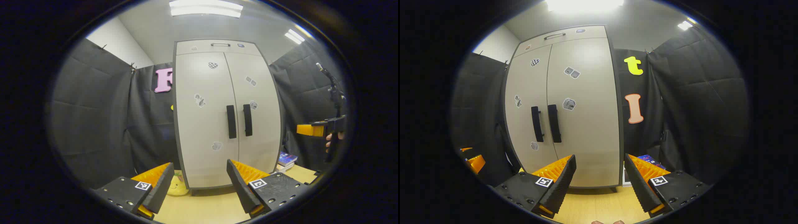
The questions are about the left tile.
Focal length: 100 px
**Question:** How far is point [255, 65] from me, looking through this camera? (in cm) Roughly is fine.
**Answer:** 40

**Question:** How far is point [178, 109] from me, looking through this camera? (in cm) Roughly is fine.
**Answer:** 40

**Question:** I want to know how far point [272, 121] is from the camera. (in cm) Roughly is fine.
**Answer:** 38

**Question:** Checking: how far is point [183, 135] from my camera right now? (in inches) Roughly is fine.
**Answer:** 15

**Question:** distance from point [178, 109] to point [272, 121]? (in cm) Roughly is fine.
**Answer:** 44

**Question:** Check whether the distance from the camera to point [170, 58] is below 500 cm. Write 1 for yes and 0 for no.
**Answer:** 1

